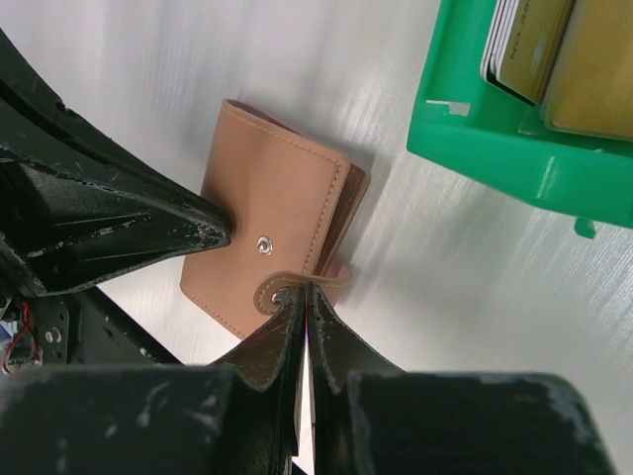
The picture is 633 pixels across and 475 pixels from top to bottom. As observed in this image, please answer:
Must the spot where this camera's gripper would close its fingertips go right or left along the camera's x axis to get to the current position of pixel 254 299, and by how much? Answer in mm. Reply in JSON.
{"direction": "left", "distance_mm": 23}

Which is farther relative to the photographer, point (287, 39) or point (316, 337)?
point (287, 39)

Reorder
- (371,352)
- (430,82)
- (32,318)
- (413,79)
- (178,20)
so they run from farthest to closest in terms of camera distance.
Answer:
1. (32,318)
2. (178,20)
3. (413,79)
4. (430,82)
5. (371,352)

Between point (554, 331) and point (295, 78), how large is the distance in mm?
144

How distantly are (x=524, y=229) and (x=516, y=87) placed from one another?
0.182ft

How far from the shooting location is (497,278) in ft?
0.47

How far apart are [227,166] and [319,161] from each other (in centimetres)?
4.8

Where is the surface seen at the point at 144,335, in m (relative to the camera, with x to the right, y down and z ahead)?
(-0.124, 0.069, 0.279)

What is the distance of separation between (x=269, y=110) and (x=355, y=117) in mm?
45

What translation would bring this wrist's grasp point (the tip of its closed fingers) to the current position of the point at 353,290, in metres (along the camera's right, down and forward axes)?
(0.021, 0.002, 0.027)

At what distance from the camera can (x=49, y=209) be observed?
0.15 m

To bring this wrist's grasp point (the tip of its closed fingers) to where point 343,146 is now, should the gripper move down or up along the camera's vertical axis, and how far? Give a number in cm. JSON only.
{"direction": "up", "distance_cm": 6.0}

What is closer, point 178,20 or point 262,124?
point 262,124

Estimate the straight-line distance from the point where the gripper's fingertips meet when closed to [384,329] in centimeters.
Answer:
4.4

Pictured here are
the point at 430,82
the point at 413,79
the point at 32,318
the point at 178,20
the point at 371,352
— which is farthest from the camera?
the point at 32,318

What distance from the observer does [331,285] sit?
0.543ft

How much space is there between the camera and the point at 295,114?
17.5cm

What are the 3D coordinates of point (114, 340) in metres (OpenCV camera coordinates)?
(-0.155, 0.077, 0.295)

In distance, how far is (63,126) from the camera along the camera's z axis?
144 millimetres

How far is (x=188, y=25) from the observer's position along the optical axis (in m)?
0.20

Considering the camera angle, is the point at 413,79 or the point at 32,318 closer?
the point at 413,79

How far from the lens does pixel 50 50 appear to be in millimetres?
269

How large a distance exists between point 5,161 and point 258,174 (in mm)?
90

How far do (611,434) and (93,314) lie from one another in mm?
325

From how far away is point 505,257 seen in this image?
5.48 inches

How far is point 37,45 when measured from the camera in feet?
0.91

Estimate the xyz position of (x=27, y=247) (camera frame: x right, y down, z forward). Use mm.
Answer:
(-112, 3, 149)
